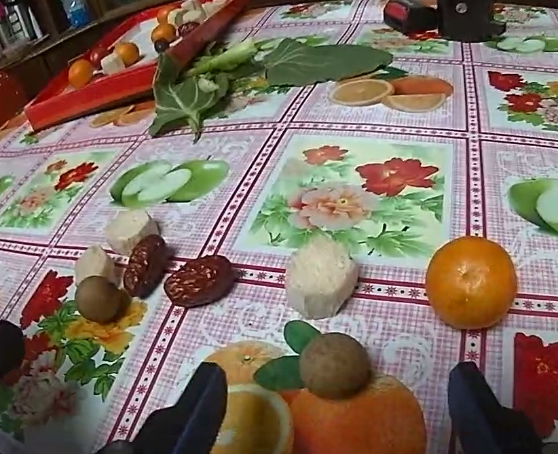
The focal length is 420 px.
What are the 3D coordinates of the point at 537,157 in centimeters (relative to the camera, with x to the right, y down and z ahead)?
(14.2, -4.2, 19.9)

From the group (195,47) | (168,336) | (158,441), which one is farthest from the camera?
(195,47)

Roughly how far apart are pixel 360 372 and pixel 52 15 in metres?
1.67

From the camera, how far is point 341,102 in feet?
0.91

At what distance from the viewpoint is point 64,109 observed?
0.39m

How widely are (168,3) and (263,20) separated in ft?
2.81

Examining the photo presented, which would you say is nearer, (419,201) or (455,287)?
(455,287)

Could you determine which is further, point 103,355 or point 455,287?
point 103,355

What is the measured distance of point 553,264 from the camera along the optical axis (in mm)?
147

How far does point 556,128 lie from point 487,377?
0.18 meters

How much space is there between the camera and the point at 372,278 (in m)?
0.16

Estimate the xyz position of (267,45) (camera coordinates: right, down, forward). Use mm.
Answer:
(-17, -188, 404)

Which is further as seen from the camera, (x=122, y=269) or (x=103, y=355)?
(x=122, y=269)

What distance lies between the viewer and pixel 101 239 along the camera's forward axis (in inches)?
8.91

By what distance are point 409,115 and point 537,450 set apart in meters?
0.22

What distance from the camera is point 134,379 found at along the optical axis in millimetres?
154

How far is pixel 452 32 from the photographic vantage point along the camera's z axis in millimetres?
346

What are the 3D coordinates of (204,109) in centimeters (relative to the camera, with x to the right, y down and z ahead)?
(-5.7, -8.9, 30.4)

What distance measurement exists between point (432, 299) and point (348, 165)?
105mm

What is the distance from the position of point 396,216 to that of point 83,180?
0.23 m

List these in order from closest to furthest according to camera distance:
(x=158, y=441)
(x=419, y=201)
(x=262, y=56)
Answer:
(x=158, y=441) < (x=419, y=201) < (x=262, y=56)

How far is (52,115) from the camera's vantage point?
0.40 metres

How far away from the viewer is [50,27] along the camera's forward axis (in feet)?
4.28
